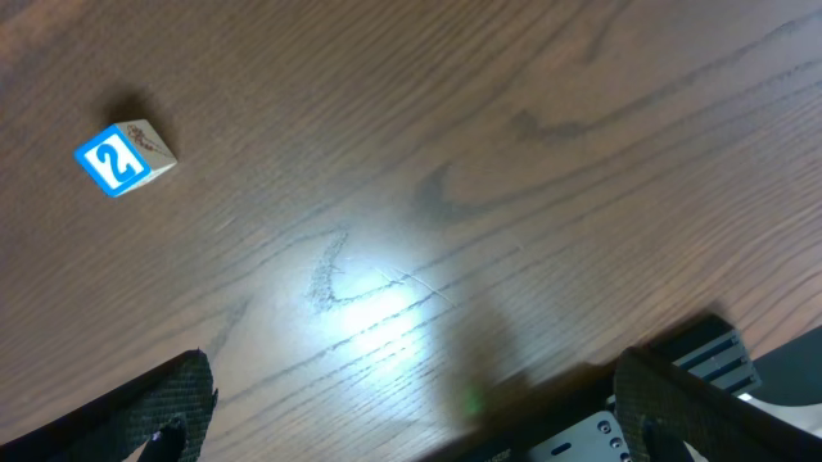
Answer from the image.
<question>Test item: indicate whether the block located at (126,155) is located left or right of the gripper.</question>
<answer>left</answer>
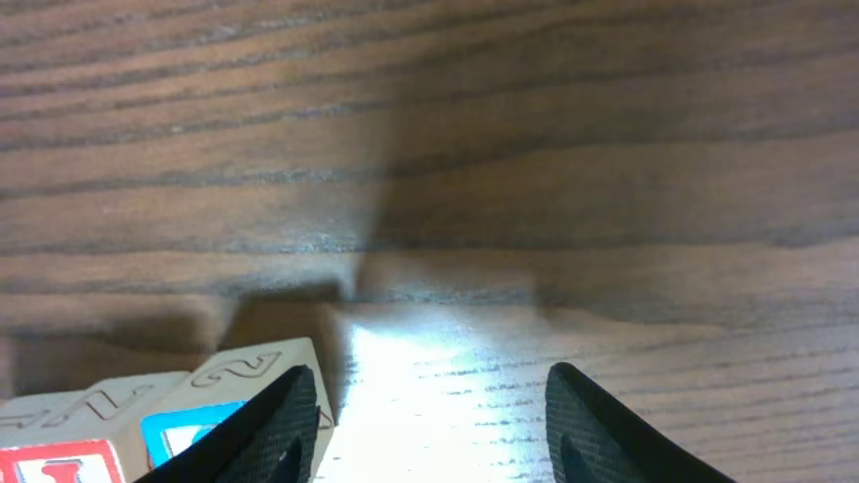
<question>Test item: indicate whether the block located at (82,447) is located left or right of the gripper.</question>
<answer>left</answer>
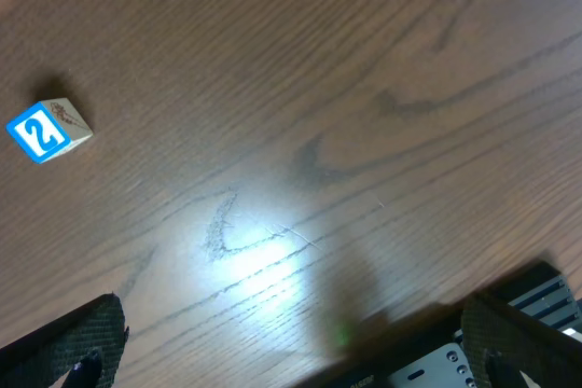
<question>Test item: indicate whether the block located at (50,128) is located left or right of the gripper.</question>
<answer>left</answer>
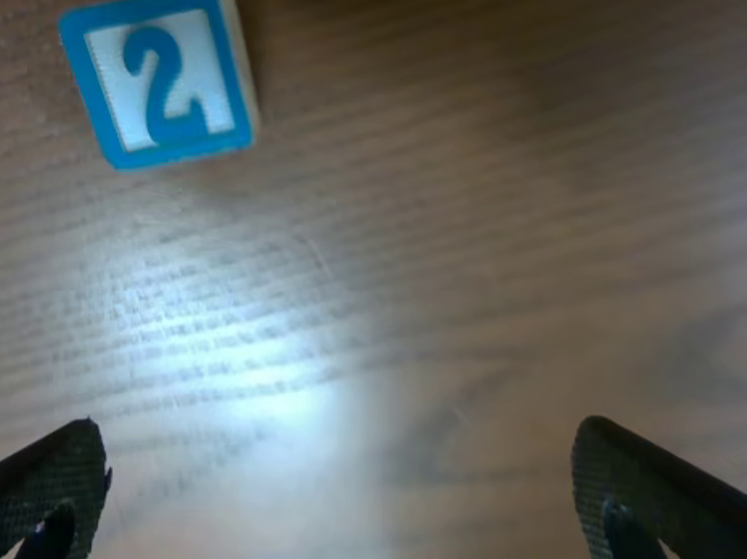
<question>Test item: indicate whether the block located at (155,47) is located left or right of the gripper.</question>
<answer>left</answer>
